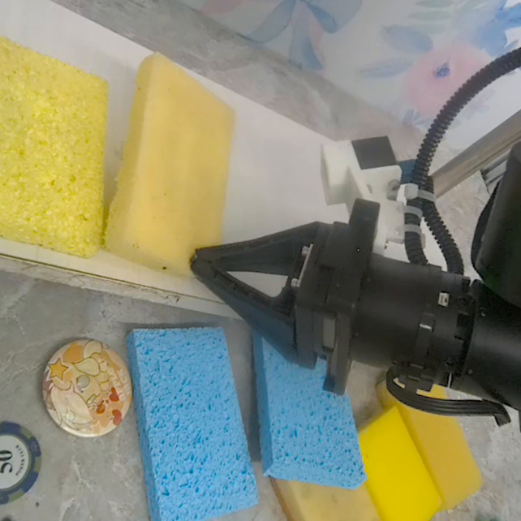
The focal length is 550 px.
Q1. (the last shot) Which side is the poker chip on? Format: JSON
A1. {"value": "left"}

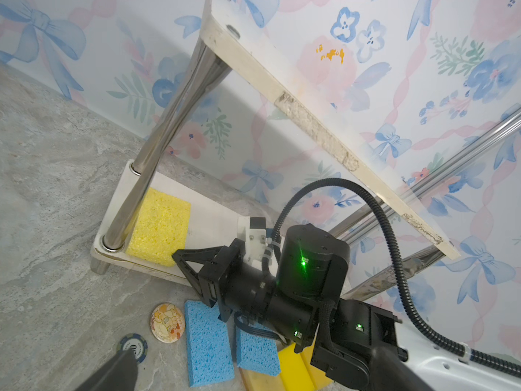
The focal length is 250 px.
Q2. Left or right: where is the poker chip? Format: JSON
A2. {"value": "left"}

